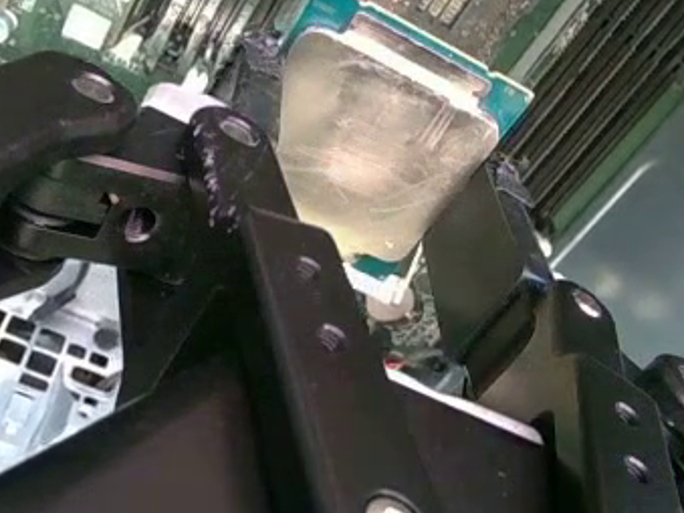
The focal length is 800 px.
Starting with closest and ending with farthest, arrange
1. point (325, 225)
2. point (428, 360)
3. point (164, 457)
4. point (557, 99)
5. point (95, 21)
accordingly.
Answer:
point (164, 457) → point (325, 225) → point (95, 21) → point (557, 99) → point (428, 360)

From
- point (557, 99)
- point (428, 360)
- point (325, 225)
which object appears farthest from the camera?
point (428, 360)

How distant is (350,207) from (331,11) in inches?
1.53

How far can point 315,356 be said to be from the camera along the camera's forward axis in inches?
2.98

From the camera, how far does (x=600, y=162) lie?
0.283 m

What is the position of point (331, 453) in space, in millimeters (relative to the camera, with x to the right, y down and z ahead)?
(-1, 16, 67)

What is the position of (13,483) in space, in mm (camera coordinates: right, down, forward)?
(-24, 17, 60)

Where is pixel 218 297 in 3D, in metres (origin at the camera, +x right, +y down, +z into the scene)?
(-0.014, 0.005, 0.090)

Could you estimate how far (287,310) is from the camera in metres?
0.079

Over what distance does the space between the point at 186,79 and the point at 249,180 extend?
15.4cm

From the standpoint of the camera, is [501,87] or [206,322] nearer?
[206,322]

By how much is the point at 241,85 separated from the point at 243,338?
0.058m

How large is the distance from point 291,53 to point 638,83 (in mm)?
171

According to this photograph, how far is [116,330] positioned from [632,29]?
0.780 ft

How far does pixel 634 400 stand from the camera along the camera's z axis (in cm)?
10.0

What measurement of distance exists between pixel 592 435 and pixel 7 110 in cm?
7.4

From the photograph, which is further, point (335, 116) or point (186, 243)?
point (335, 116)

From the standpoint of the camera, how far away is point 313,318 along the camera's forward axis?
0.080 m

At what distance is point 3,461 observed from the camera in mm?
284

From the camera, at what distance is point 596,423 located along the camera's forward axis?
3.60 inches

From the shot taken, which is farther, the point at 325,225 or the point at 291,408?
the point at 325,225

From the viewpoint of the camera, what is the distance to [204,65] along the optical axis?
24.8cm

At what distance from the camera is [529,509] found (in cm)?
8.4
